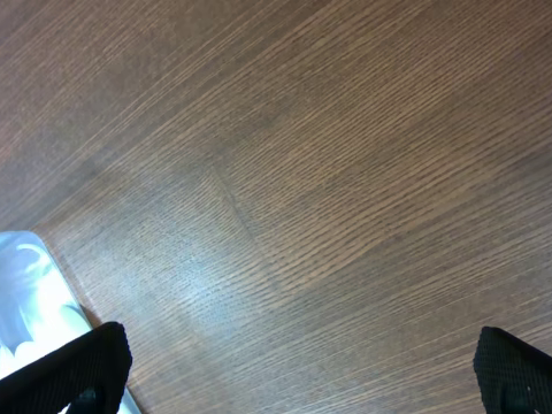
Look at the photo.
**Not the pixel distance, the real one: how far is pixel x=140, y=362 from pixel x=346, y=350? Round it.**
6 inches

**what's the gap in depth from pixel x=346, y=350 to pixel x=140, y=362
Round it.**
2 inches

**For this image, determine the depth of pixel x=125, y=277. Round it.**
11 inches

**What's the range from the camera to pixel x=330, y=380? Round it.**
10 inches

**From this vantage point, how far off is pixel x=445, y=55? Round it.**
8 inches

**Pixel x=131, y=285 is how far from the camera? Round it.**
11 inches

